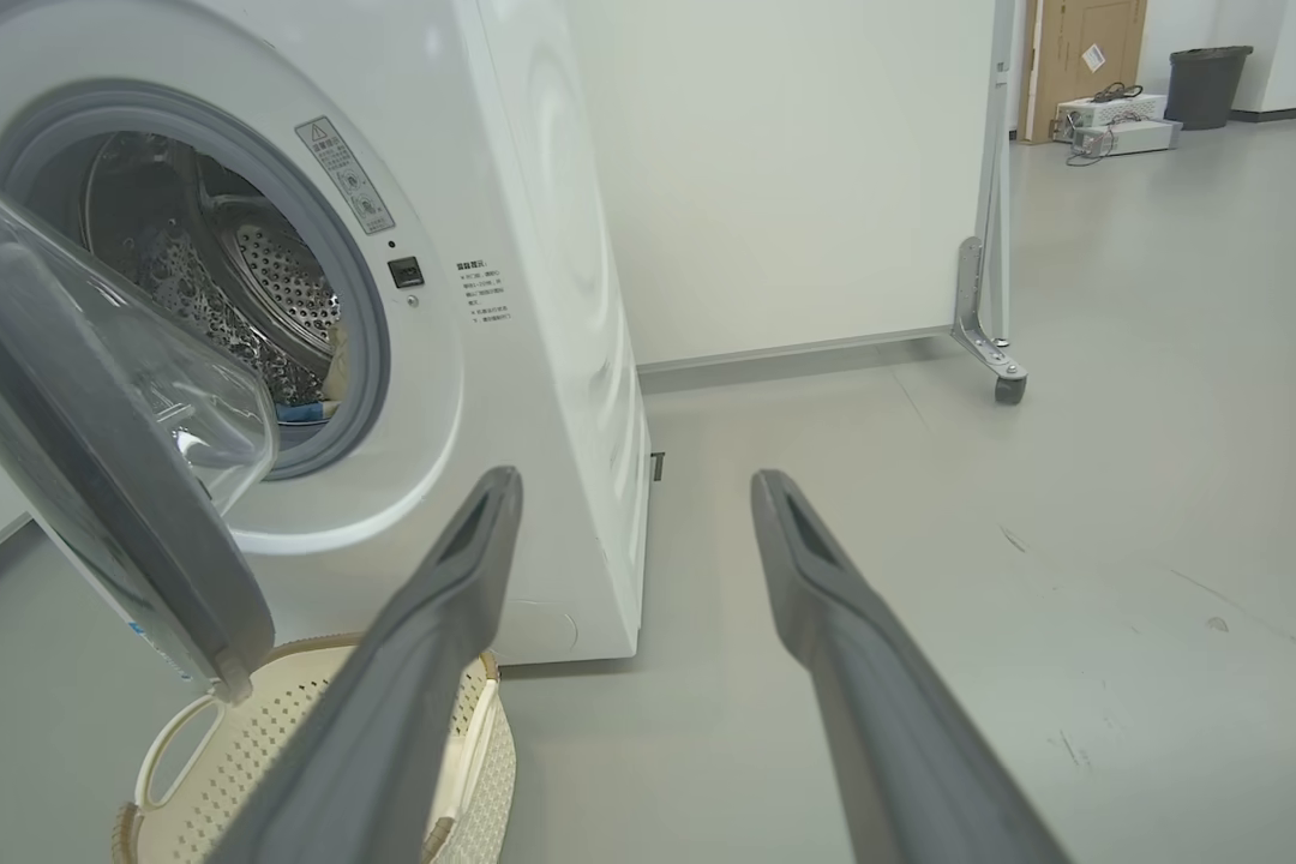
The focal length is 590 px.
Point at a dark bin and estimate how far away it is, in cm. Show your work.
Pixel: (1207, 84)
Opposite edges: (1203, 128), (1211, 48)
Apparent size = √((1211 − 1203)² + (128 − 48)²) = 80 px
Physical size ≈ 27.5 cm
Depth = focal length × physical size / apparent size = 590 × 27.5 / 80 = 202.8 cm
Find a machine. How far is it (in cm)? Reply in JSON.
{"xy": [553, 301], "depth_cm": 44.3}
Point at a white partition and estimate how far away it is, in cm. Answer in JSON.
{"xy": [805, 169], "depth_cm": 87.4}
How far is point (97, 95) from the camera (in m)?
0.359
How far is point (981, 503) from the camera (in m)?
0.736
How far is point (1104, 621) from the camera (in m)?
0.566
